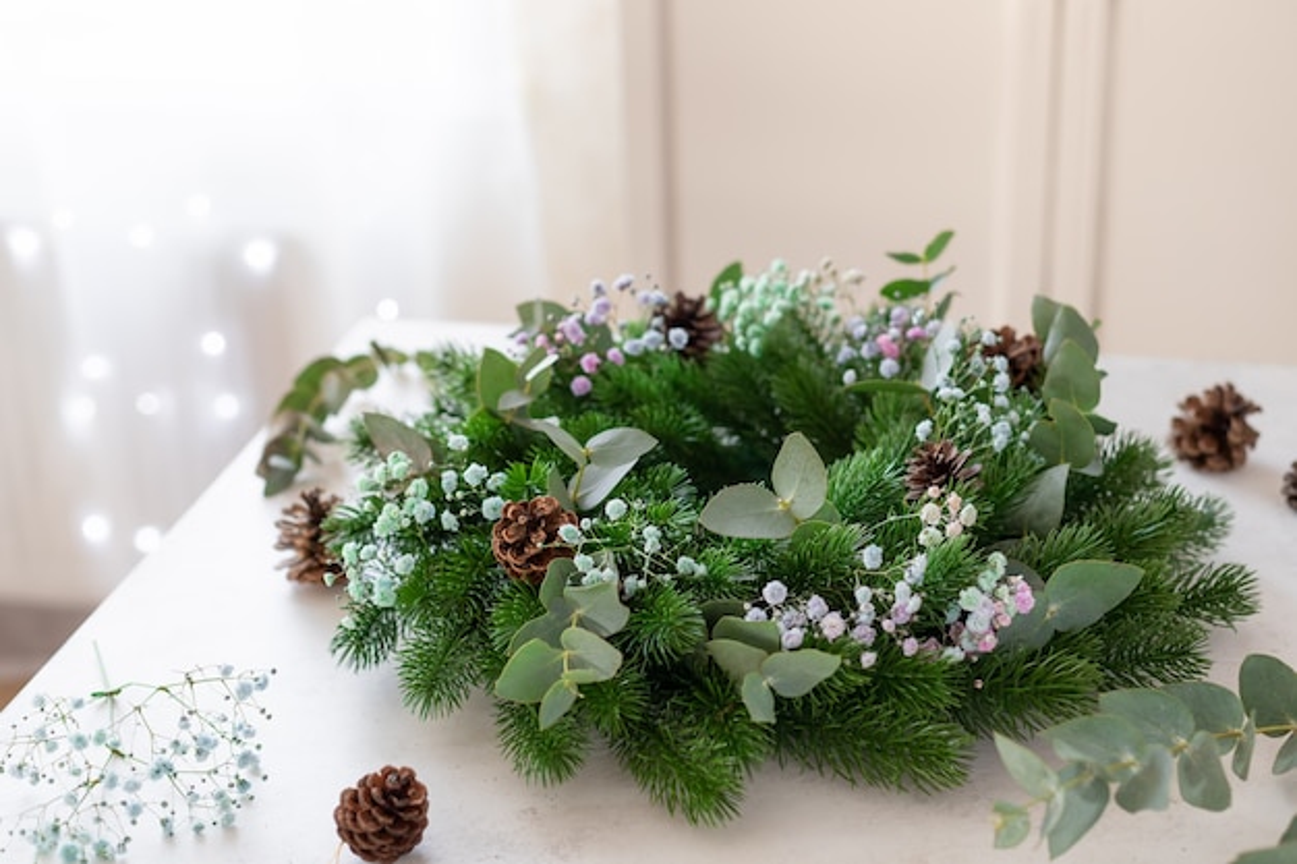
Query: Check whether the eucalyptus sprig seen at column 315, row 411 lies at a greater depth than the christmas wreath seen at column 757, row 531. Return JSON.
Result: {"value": true}
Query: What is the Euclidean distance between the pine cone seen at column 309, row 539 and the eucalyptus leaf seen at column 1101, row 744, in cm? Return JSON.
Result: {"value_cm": 39.1}
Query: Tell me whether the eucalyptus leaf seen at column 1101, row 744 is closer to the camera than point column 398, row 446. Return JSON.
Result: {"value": true}
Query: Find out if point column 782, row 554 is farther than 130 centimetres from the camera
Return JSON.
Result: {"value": false}
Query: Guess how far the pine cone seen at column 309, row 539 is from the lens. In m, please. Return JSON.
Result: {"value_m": 1.100}
